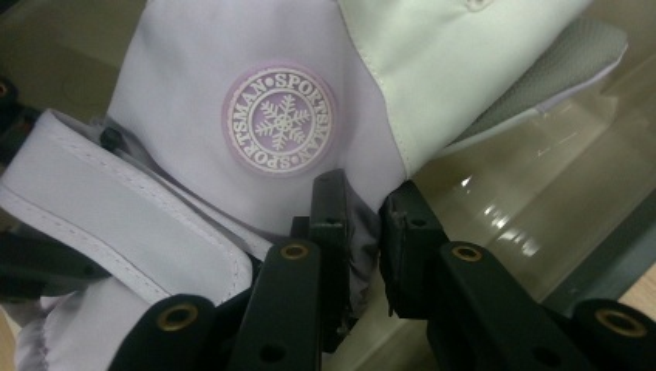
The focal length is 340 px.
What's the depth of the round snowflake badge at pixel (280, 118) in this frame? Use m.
0.091 metres.
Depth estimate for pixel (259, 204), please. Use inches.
3.8 inches.
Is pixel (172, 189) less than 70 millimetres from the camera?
No.
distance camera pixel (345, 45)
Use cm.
8.8 centimetres.
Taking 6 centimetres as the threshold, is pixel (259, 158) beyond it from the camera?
Yes.
